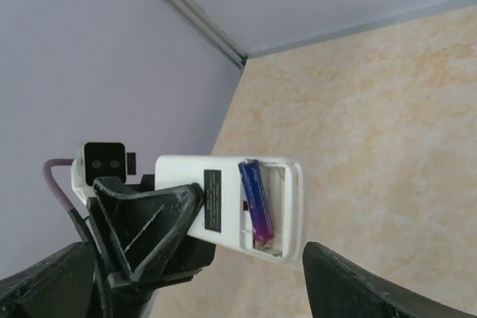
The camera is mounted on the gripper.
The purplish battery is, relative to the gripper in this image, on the right.
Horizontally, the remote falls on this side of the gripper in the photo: right
